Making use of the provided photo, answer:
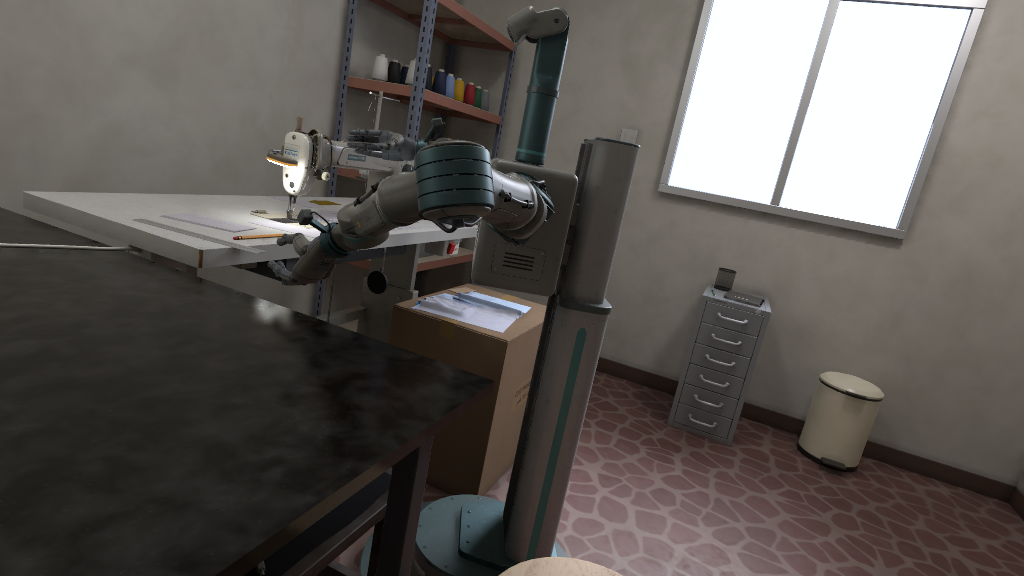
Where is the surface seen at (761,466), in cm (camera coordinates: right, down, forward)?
(103.5, 74.1, 230.6)

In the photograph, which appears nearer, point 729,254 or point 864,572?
point 864,572

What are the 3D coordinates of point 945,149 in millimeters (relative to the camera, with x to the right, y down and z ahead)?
(1826, -583, 2342)

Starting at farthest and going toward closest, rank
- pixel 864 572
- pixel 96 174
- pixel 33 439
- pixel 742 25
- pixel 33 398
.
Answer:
1. pixel 742 25
2. pixel 864 572
3. pixel 96 174
4. pixel 33 398
5. pixel 33 439

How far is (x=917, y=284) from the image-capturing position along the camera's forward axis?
244.4 centimetres

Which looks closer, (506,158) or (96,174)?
(96,174)

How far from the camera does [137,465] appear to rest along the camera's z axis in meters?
0.479

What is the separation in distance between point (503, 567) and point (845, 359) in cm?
209.5

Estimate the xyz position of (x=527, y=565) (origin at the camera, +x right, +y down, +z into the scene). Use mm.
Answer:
(23, 415, 831)

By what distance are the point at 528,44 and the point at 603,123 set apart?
601 millimetres

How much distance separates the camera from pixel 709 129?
267.9cm

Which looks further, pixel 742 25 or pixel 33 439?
pixel 742 25

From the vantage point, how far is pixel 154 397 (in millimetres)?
590

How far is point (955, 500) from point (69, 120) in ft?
11.360

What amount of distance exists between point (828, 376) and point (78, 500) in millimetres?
2662

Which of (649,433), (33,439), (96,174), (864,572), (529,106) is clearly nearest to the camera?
(33,439)

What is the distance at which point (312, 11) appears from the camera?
2.181 m

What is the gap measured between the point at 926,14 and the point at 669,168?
1171mm

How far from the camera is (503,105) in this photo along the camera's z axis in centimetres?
299.0

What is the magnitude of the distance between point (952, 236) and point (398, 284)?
234.3 cm

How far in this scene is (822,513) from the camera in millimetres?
2031

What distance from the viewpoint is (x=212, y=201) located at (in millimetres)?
1536

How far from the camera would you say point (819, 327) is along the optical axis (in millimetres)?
2616
